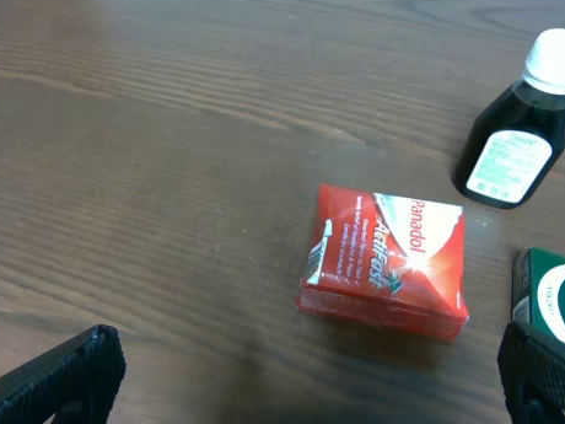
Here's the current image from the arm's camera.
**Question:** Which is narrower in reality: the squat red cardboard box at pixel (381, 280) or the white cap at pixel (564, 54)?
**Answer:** The white cap.

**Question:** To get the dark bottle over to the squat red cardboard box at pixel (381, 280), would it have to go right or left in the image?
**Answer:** Left.

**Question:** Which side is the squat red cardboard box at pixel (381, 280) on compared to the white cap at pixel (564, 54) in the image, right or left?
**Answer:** Left.

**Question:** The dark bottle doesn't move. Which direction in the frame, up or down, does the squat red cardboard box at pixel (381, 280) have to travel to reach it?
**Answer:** Up.

